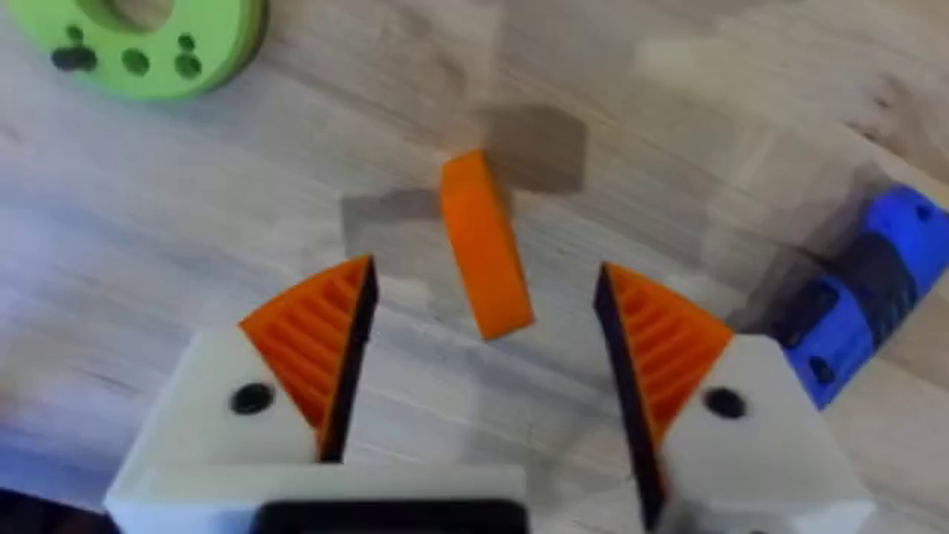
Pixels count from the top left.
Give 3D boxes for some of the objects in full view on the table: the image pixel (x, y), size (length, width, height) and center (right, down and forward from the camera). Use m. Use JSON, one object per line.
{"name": "orange plastic block", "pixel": [478, 227], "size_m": [0.044, 0.022, 0.088], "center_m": [0.003, -0.017, 0.216]}

